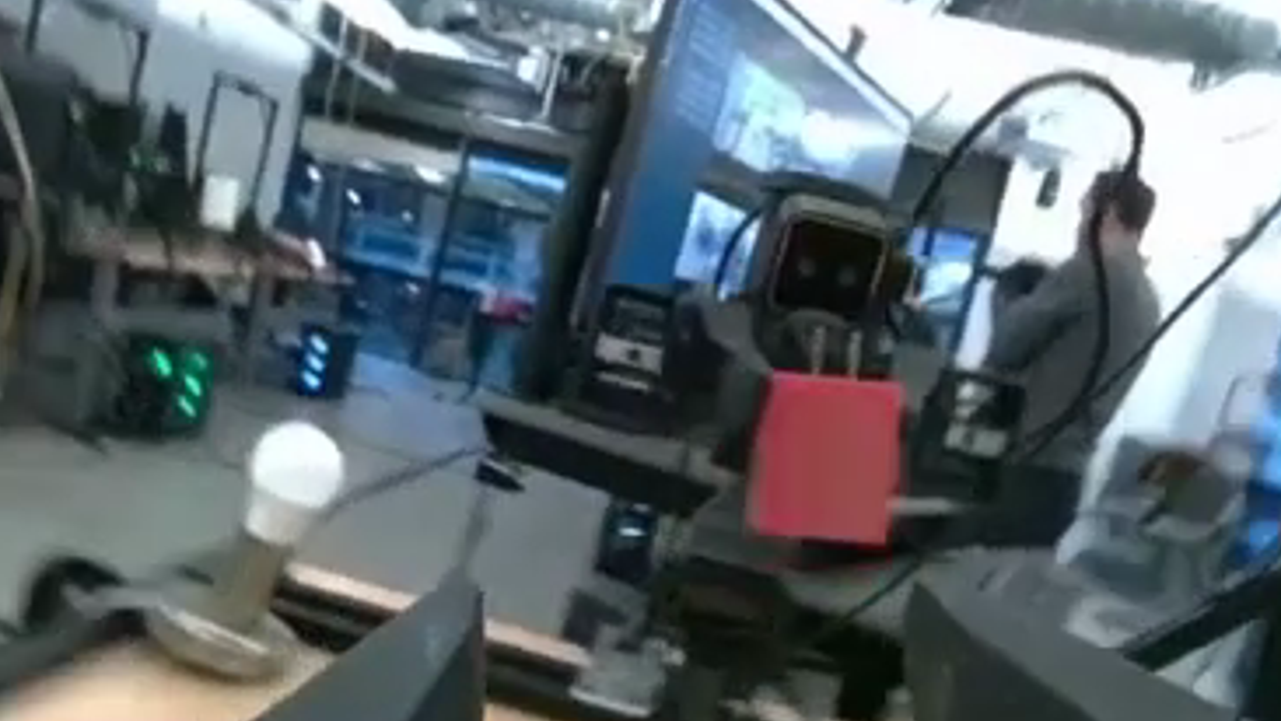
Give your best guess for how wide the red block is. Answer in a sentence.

That'd be about 49 mm.

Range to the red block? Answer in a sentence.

The depth is 393 mm.

